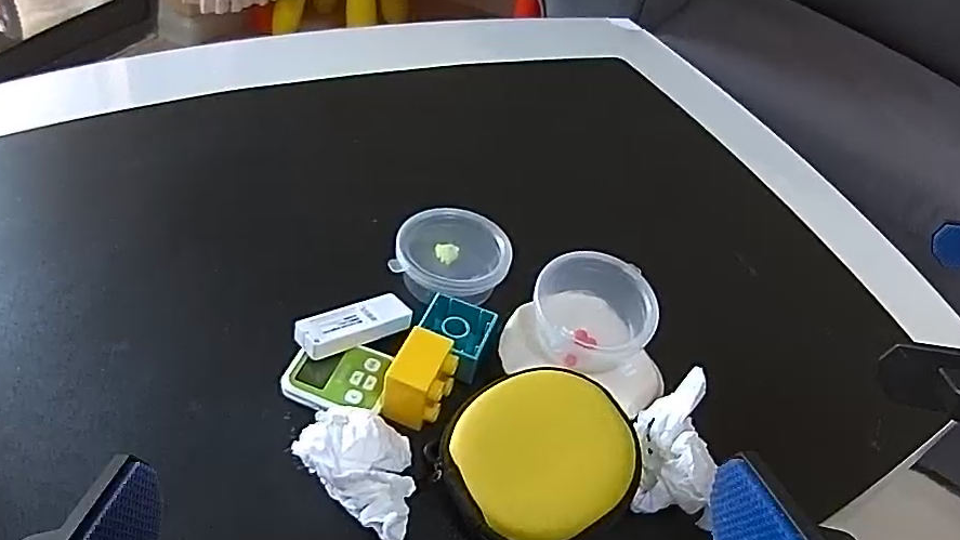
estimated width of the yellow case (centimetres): 7.6
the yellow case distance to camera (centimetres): 24.7
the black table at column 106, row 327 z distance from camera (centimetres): 30.8
